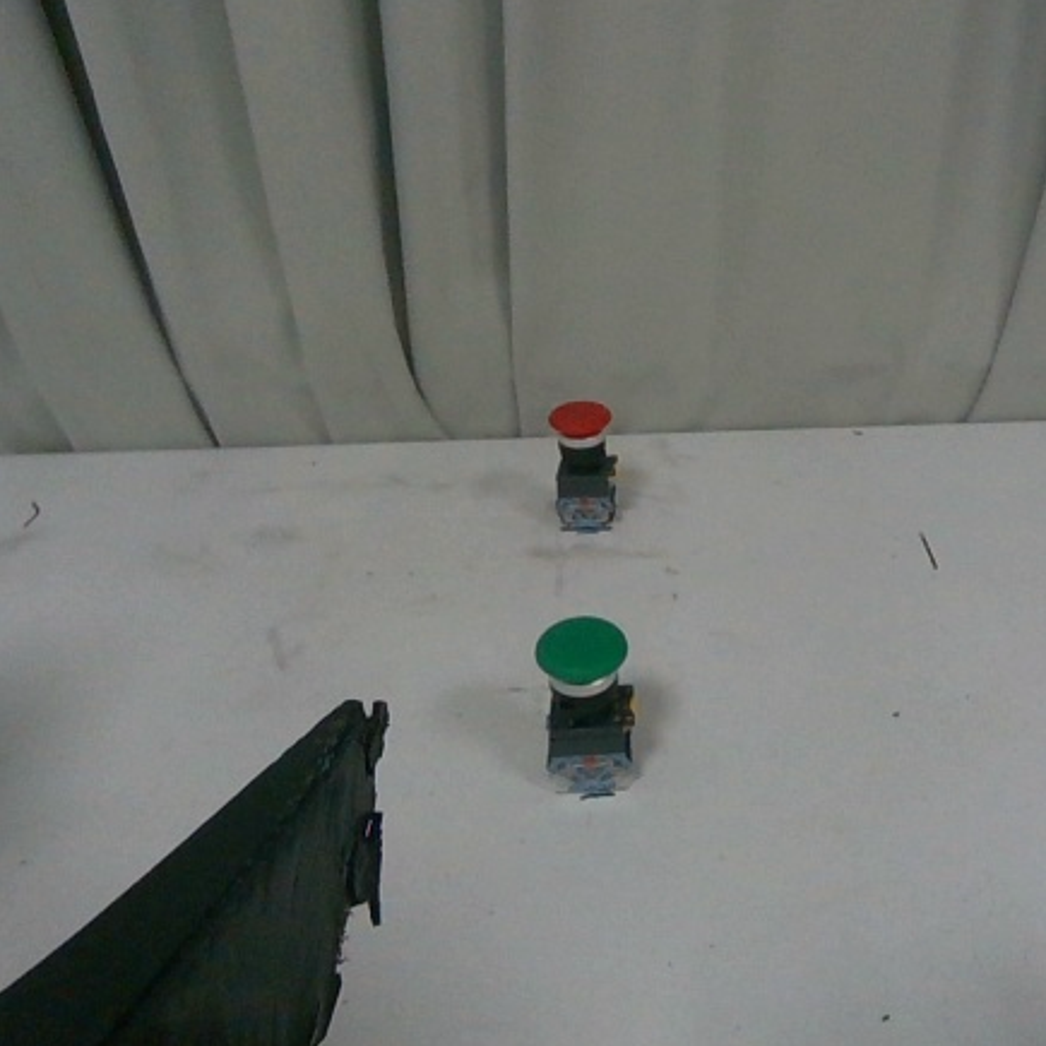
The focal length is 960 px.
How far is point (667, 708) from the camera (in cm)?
47.7
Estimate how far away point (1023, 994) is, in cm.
34.6
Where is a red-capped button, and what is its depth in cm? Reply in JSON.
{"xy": [573, 419], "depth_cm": 58.6}
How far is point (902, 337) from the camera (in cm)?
67.2
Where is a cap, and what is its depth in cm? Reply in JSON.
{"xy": [585, 648], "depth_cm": 40.4}
